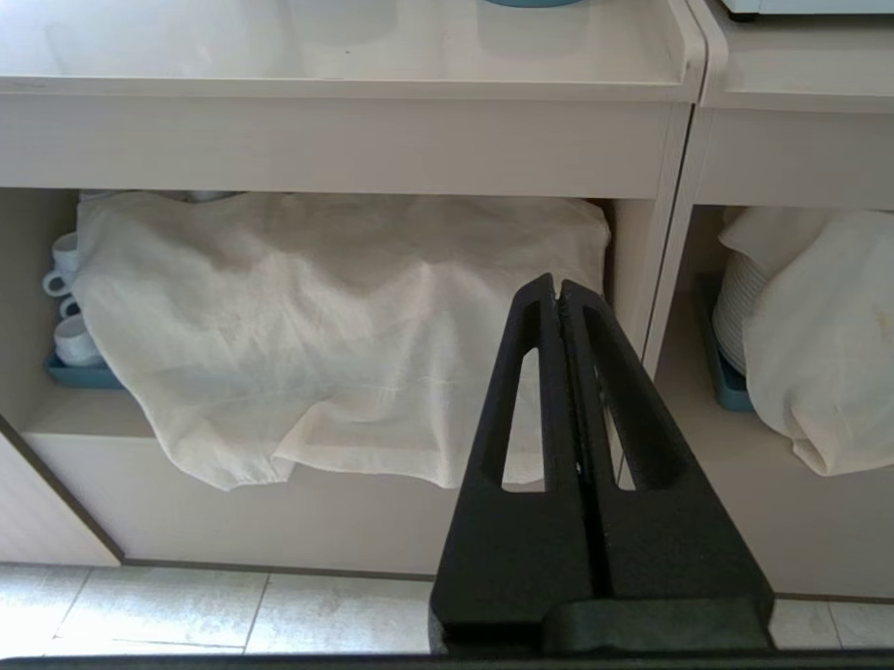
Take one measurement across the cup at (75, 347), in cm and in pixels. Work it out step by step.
Physical size: about 7.2 cm
Edges: (62, 321), (85, 367)
Size in pixels = sqrt((85 - 62)^2 + (367 - 321)^2) = 51 px
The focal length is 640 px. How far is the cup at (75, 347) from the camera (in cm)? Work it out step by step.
Distance = focal length * physical size / size in pixels = 640 * 7.2 / 51 = 90.4 cm
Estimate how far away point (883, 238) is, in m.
0.69
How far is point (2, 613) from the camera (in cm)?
107.8
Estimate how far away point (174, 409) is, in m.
0.84
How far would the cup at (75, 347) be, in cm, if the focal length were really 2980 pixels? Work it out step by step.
Distance = focal length * physical size / size in pixels = 2980 * 7.2 / 51 = 420.7 cm
